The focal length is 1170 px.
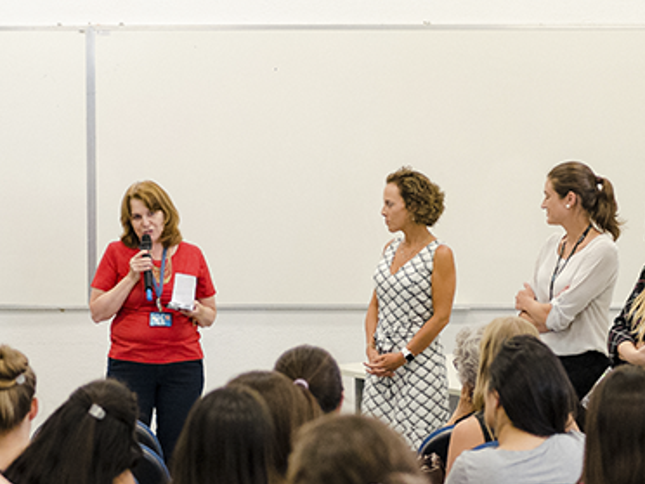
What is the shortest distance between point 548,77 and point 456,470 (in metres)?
3.90

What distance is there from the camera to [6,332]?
244 inches

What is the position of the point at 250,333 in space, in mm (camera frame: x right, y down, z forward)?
(-392, 501, 6324)

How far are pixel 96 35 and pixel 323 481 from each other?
190 inches

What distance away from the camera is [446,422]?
4746mm

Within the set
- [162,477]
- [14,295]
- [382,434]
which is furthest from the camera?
[14,295]

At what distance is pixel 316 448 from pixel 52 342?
469 centimetres

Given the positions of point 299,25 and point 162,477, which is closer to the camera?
point 162,477

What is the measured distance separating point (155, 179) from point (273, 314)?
97 centimetres

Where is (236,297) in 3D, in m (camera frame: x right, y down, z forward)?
(-0.47, 0.30, 6.30)

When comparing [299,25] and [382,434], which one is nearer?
[382,434]

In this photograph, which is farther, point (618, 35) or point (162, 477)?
point (618, 35)

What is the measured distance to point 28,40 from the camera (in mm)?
6133

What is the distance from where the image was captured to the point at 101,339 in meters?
6.24

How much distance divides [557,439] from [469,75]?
3.71 metres

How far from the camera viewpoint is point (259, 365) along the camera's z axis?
20.8 ft

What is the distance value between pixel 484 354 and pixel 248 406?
1438mm

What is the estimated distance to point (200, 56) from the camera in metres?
6.23

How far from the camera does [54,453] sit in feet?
8.77

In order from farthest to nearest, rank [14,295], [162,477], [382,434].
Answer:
[14,295]
[162,477]
[382,434]

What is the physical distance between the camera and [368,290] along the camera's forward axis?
20.8 ft

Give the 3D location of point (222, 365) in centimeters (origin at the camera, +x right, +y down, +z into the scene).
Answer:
(-54, 67, 631)

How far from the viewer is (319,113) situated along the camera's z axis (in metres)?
6.30
